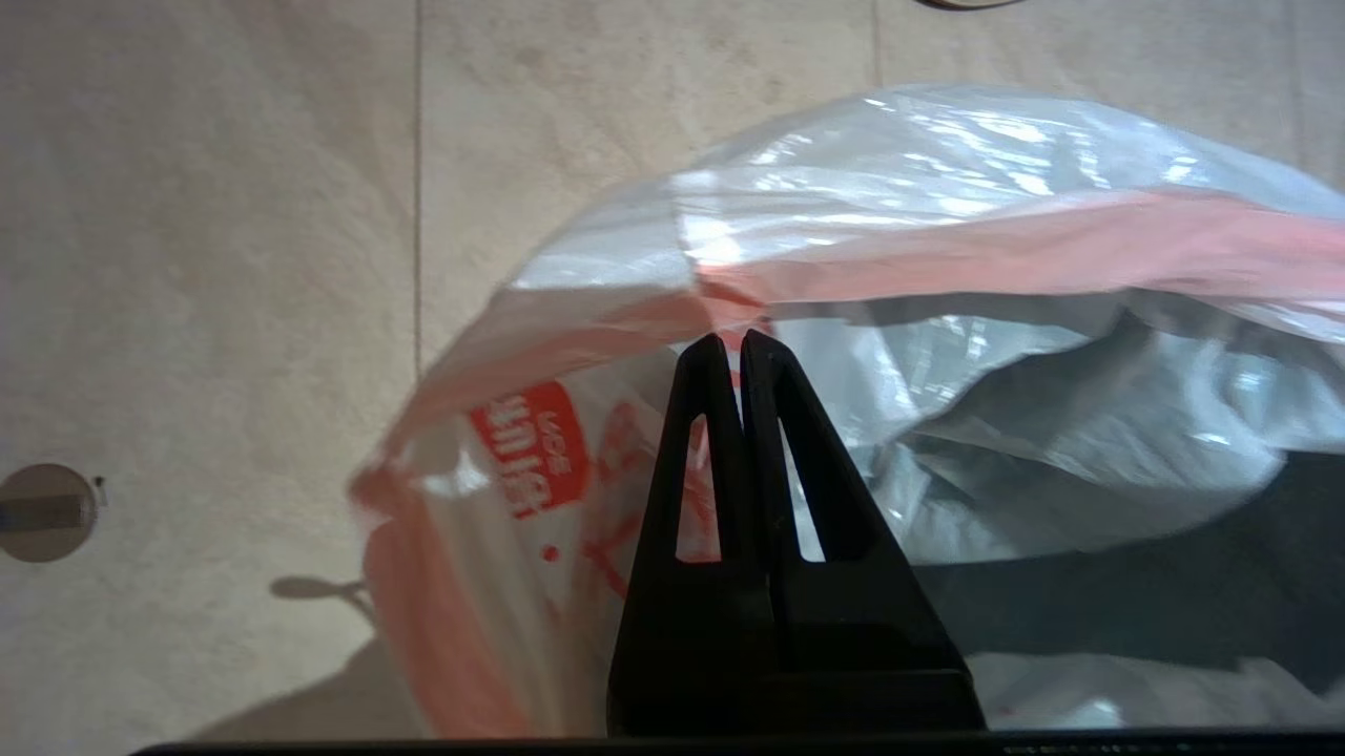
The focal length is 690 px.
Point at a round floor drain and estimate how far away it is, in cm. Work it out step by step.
Location: (48, 500)
Edges: (48, 464), (48, 561)
Apparent size = 561 - 464 = 97 px
Real size ≈ 6.3 cm
Depth = focal length * real size / apparent size = 690 * 6.3 / 97 = 44.8 cm
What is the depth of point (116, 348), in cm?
45.1
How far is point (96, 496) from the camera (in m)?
0.450
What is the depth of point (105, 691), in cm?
44.4
